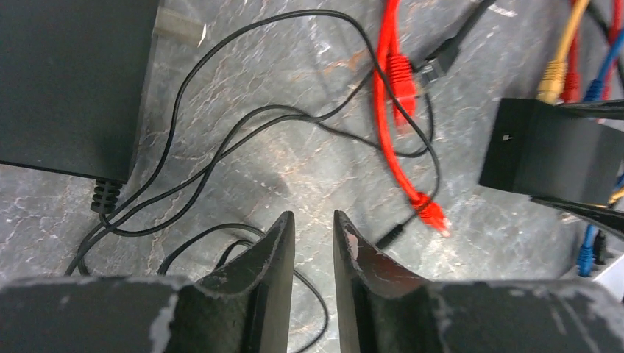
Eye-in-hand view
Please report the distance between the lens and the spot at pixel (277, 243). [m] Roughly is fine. Roughly 0.10 metres from the viewpoint.
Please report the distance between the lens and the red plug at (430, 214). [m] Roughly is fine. Roughly 0.22 metres from the viewpoint.
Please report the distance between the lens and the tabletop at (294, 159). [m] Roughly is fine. Roughly 0.17 metres from the viewpoint.
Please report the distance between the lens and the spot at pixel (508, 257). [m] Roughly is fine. Roughly 0.28 metres from the viewpoint.
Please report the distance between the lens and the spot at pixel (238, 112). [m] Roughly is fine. Roughly 0.15 metres from the viewpoint.
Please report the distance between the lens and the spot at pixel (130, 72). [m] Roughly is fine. Roughly 0.10 metres from the viewpoint.
